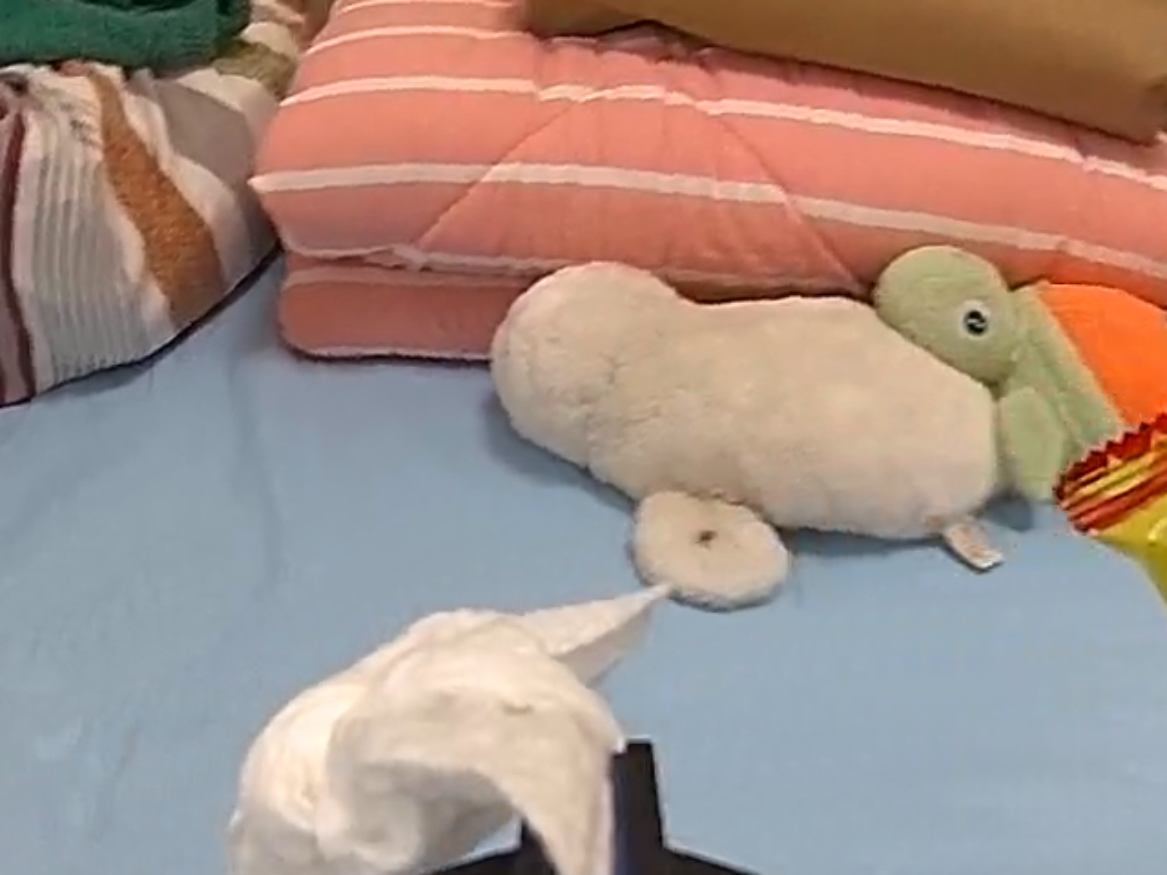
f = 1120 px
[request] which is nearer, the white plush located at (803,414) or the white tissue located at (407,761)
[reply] the white tissue
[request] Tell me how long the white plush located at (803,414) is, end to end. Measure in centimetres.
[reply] 27.7 centimetres
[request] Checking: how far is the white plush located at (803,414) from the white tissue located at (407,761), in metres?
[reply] 0.469 metres
